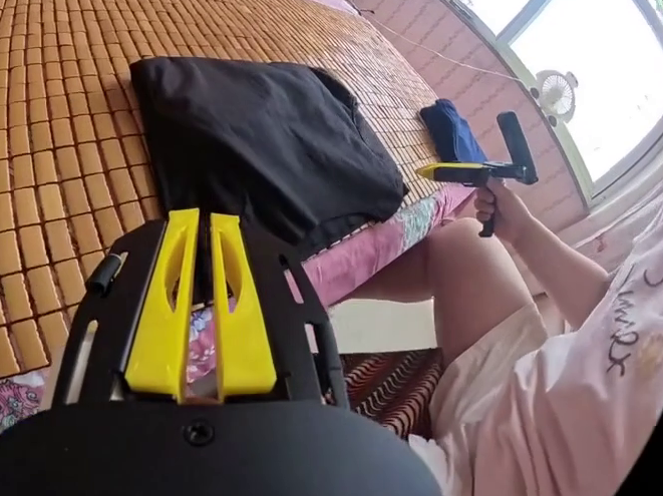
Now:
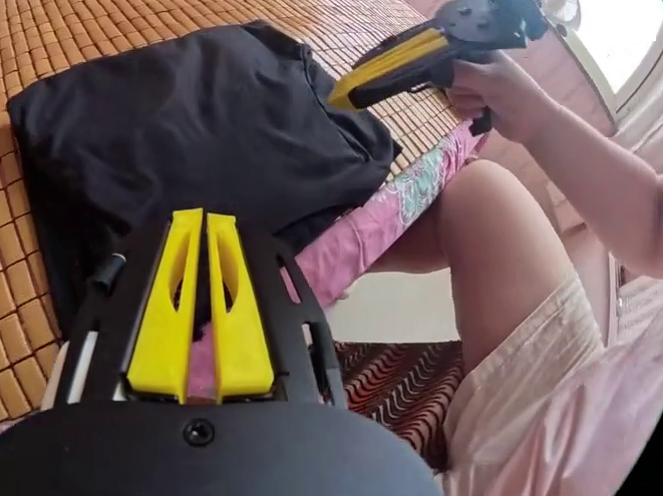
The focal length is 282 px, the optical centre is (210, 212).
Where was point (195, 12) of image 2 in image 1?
[265, 45]
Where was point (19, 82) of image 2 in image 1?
[123, 55]
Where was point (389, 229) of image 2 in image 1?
[394, 247]
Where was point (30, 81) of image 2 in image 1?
[134, 57]
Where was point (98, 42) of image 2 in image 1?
[190, 45]
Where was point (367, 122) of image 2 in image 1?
[390, 164]
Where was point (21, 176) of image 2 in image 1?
[133, 133]
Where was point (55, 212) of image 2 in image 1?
[171, 170]
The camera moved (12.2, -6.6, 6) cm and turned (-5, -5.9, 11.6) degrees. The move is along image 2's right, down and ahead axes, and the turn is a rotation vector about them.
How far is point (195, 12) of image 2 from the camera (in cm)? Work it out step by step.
Same point in image 1: (265, 45)
Lens distortion: too large to triangulate
Depth ≈ 44.0 cm
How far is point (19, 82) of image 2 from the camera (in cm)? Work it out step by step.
Same point in image 1: (123, 55)
Lens distortion: too large to triangulate
Depth ≈ 31.8 cm
